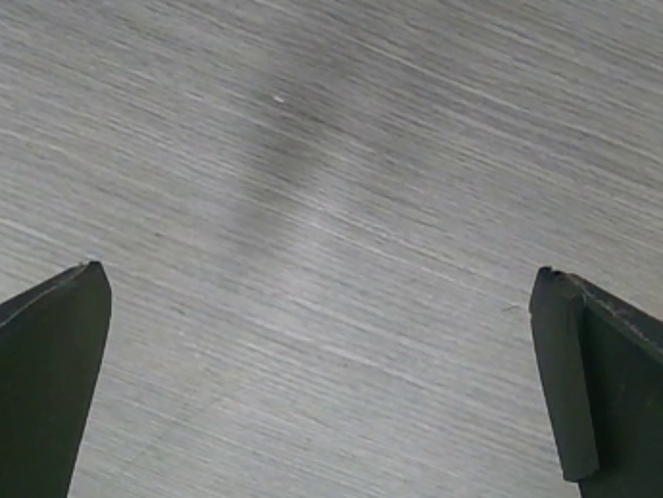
<question>What's the spatial distance between pixel <58, 477> and pixel <154, 398>?
Options: 43cm | 20cm | 9cm | 93cm</question>
<answer>20cm</answer>
<question>Depth to pixel <629, 370>, please.
Options: 20cm | 11cm</question>
<answer>11cm</answer>
<question>Distance of pixel <239, 414> from camera < 20cm?
Options: No | Yes</question>
<answer>No</answer>
<question>Distance, pixel <558, 372> to pixel <291, 87>?
Options: 18cm | 38cm | 80cm</question>
<answer>18cm</answer>
<question>quick check: pixel <58, 477> or pixel <116, 425> closer to cam?
Options: pixel <116, 425> | pixel <58, 477></question>
<answer>pixel <58, 477></answer>
